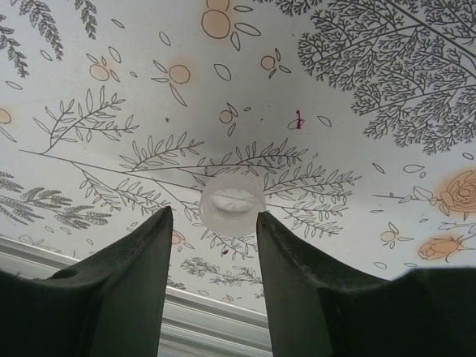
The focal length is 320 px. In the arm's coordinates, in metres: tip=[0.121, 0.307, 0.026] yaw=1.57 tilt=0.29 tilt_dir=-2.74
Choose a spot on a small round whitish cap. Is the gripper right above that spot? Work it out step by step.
Small round whitish cap: at (233, 206)
Spot straight below the gripper: (218, 194)
Offset right in the image ≈ 0.008 m
Offset up in the image ≈ -0.008 m
Image right, in the arm's axes = (cos(yaw), sin(yaw)) = (cos(1.57), sin(1.57)) = (0.001, 1.000)
Image up, in the arm's axes = (-sin(yaw), cos(yaw)) = (-1.000, 0.001)
Move = offset right × image right + offset up × image up = 0.008 × (0.001, 1.000) + (-0.008) × (-1.000, 0.001) = (0.008, 0.008) m
Target = tip + move = (0.121, 0.307) + (0.008, 0.008) = (0.129, 0.315) m
Length of the move = √(0.008² + 0.008²) = 0.011 m
Lined up (within 0.02 m)? 0.011 < 0.02, so yes
